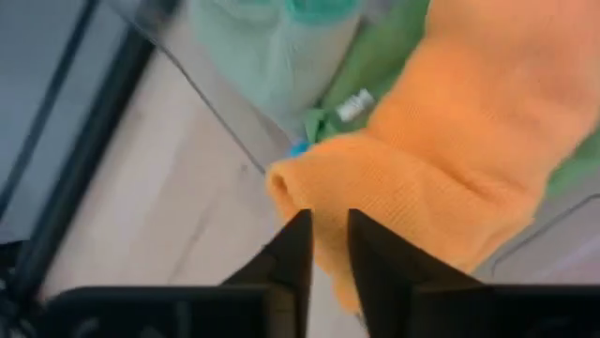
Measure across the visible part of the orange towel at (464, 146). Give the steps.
Actual span ≈ 8.4 cm
Endpoints: (397, 82), (533, 213)
Span in pixels = √((533 − 397)² + (213 − 82)²) = 189 px
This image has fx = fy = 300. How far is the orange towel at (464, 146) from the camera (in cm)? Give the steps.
Distance from the camera = focal length × actual span / span in pixels = 300 × 8.4 / 189 = 13.3 cm
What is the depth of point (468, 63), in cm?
13.1
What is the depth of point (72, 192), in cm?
27.2
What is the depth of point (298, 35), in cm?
15.0
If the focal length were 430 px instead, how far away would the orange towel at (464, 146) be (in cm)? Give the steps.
Distance from the camera = focal length × actual span / span in pixels = 430 × 8.4 / 189 = 19.1 cm
